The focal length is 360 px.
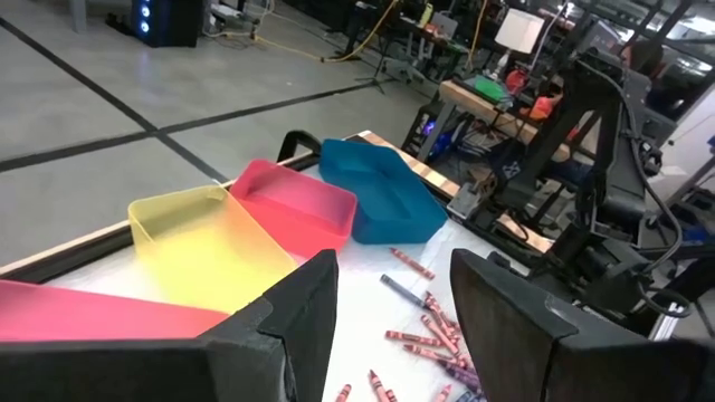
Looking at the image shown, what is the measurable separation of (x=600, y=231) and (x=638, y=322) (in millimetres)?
377

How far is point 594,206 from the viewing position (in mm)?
528

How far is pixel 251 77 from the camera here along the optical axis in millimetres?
3539

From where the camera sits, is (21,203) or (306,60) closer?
(21,203)

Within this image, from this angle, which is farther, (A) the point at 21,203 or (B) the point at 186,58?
(B) the point at 186,58

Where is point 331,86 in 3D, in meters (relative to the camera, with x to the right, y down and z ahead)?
(-0.347, -1.381, 4.236)

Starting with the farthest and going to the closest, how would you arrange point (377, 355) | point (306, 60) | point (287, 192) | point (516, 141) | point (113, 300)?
point (306, 60), point (516, 141), point (287, 192), point (377, 355), point (113, 300)

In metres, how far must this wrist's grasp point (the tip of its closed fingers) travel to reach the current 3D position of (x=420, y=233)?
0.616

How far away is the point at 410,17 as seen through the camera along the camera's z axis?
4757 mm

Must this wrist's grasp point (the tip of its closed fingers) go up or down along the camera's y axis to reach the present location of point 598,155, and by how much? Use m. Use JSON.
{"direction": "up", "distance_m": 0.096}

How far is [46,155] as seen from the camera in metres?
1.740

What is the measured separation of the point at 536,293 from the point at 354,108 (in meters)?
4.001

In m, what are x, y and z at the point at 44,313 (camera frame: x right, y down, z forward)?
(-0.301, 0.104, 0.339)

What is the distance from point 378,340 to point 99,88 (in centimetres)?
273.6

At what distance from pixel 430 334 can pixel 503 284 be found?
20.13 inches

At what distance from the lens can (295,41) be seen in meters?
4.981

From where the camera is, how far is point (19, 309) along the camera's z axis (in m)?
0.335

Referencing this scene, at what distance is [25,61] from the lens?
7.544 ft

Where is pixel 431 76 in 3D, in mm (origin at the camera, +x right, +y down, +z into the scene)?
(999, -1801, 5080)

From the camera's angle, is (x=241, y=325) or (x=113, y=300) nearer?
(x=241, y=325)

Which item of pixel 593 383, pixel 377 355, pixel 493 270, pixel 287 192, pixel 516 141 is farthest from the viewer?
pixel 516 141

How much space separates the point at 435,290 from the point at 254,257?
32.2cm

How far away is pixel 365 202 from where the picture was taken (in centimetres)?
78.5

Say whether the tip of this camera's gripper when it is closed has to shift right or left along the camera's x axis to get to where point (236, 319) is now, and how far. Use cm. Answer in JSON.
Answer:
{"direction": "left", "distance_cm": 3.2}

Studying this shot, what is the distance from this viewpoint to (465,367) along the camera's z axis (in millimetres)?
515

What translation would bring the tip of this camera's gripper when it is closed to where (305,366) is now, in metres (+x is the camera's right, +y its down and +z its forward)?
(-0.021, 0.013, -0.038)

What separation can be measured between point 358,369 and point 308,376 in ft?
1.383
